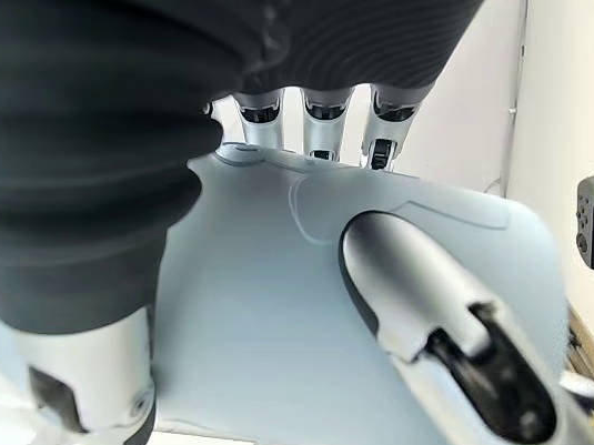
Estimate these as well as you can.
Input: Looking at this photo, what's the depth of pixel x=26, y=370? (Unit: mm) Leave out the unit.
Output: 64
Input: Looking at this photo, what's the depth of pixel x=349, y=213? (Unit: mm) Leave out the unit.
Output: 98
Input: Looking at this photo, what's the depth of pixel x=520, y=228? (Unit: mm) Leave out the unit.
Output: 99
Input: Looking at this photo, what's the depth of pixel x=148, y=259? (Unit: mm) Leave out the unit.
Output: 61
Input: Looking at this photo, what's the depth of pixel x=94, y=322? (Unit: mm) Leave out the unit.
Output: 60
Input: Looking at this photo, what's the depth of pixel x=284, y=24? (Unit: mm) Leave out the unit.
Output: 61
